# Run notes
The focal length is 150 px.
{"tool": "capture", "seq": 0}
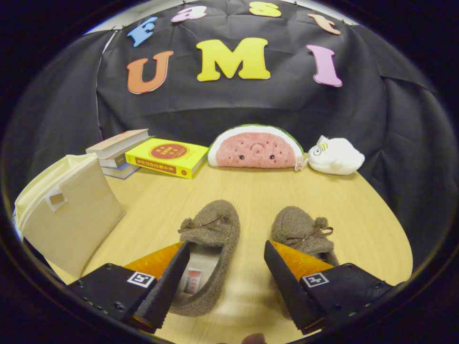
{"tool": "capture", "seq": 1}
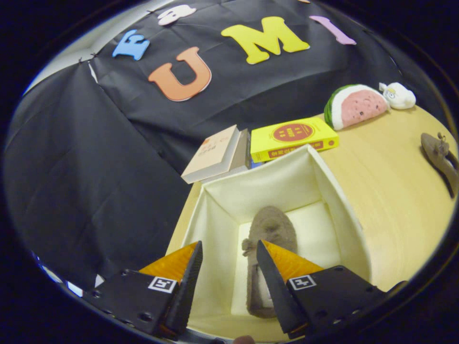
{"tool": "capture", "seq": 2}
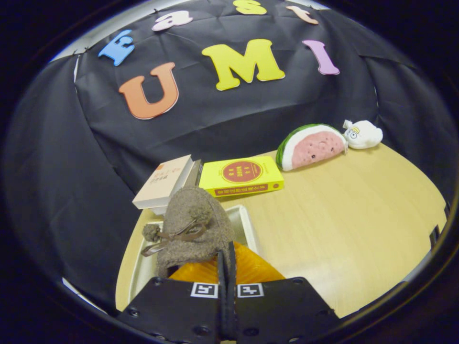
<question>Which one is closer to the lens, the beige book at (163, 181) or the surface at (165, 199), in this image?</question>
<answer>surface at (165, 199)</answer>
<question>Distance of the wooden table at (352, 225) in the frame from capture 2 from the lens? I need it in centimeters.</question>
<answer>27.0</answer>
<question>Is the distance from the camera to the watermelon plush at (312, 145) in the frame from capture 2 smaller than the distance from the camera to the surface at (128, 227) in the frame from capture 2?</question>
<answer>yep</answer>
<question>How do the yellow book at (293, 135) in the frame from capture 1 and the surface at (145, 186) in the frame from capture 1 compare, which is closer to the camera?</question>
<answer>yellow book at (293, 135) in the frame from capture 1</answer>
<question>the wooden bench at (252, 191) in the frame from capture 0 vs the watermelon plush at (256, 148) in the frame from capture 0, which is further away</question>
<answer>watermelon plush</answer>
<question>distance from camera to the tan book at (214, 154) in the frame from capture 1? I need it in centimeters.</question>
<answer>47.1</answer>
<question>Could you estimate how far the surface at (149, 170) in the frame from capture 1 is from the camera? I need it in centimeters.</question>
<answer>81.6</answer>
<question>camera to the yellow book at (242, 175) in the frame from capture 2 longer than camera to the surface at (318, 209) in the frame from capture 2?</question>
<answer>yep</answer>
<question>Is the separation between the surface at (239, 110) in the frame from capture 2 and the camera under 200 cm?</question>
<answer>yep</answer>
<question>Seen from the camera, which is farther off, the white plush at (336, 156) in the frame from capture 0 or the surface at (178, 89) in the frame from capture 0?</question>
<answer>surface at (178, 89) in the frame from capture 0</answer>
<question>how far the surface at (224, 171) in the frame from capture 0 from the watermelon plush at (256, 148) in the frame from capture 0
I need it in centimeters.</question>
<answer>12.6</answer>
